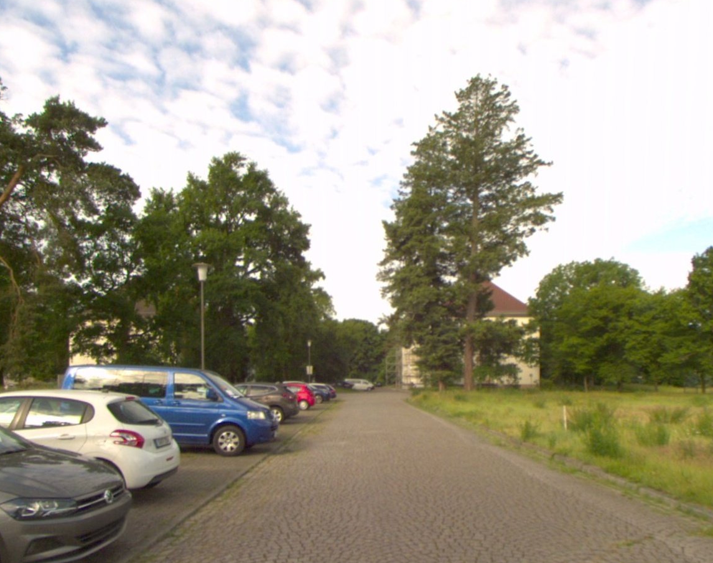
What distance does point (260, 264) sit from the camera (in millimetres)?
66007

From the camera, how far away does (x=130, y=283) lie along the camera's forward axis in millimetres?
50821

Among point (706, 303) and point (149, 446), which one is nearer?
point (149, 446)

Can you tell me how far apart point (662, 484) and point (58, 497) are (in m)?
7.87

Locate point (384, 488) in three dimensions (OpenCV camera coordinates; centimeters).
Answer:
(46, 321, 845)

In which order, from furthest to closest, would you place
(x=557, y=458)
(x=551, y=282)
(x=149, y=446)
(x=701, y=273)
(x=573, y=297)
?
1. (x=551, y=282)
2. (x=573, y=297)
3. (x=701, y=273)
4. (x=557, y=458)
5. (x=149, y=446)

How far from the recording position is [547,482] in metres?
8.96

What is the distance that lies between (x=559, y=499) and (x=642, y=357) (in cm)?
4763

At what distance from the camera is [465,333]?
49867 millimetres

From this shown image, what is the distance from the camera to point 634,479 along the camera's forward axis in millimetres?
8306

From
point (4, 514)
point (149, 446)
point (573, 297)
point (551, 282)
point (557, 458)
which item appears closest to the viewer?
point (4, 514)

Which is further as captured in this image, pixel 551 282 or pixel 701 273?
pixel 551 282

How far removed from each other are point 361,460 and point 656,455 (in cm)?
575

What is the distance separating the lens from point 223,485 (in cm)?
906

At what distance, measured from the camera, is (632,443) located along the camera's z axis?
1228 centimetres

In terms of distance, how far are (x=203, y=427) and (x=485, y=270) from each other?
133 feet

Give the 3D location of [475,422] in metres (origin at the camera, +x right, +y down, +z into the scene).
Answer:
(4.53, 5.23, 20.59)

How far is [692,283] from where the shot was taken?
41665 millimetres

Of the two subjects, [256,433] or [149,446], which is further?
[256,433]

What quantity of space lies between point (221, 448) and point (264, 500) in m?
4.21

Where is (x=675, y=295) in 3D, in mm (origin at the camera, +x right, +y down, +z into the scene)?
(28977, 1403, 51237)

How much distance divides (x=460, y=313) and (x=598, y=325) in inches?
626

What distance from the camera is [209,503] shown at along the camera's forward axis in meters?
7.78
